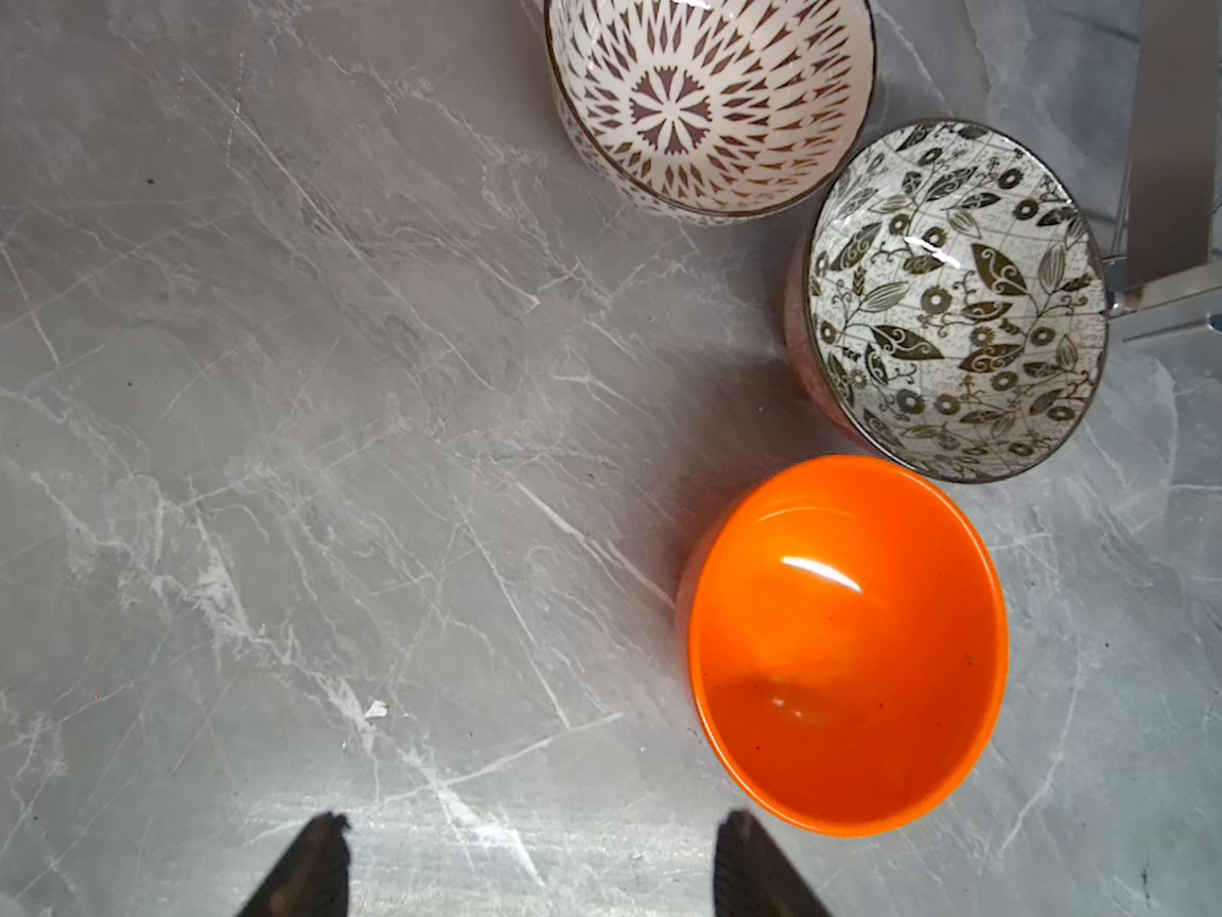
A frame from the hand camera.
the orange bowl at (838, 595) width (real): 10.3 cm
depth at the orange bowl at (838, 595): 26.2 cm
the leaf-patterned bowl at (944, 281) depth estimate: 28.7 cm
